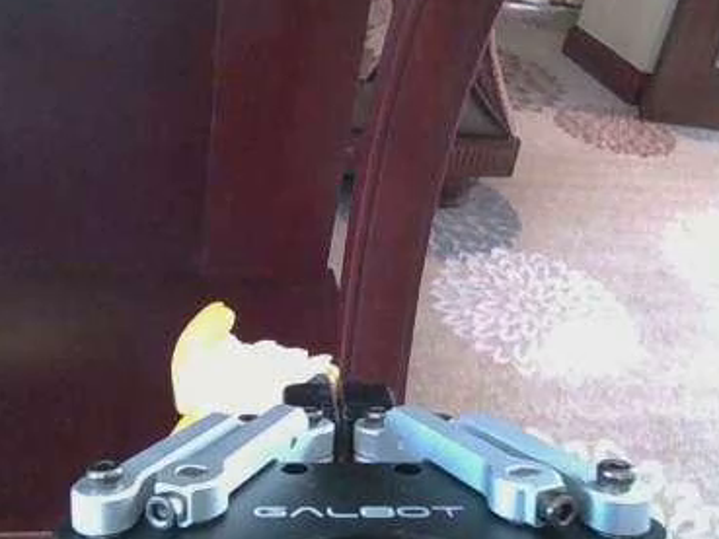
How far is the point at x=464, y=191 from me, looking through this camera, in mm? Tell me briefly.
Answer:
The z-distance from the camera to the point at x=464, y=191 is 1566 mm.
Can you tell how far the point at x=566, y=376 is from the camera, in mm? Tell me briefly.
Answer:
The point at x=566, y=376 appears at a camera distance of 1148 mm.
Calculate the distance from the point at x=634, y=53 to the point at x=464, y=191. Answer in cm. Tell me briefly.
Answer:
The straight-line distance between the point at x=634, y=53 and the point at x=464, y=191 is 91.6 cm.
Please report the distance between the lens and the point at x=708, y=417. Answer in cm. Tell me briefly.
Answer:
The point at x=708, y=417 is at a depth of 112.0 cm.
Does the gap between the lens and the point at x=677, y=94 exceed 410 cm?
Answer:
No
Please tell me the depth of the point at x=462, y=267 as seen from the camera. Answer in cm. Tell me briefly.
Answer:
Relative to the camera, the point at x=462, y=267 sits at a depth of 134.7 cm.
